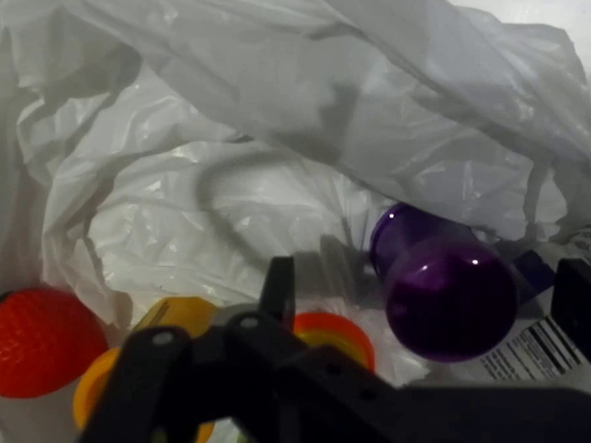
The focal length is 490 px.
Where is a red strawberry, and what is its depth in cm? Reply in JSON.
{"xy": [38, 342], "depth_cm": 18.8}
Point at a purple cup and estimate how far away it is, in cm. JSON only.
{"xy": [451, 304], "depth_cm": 16.2}
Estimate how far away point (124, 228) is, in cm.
20.9
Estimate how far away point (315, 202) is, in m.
0.202
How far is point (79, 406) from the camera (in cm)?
17.2
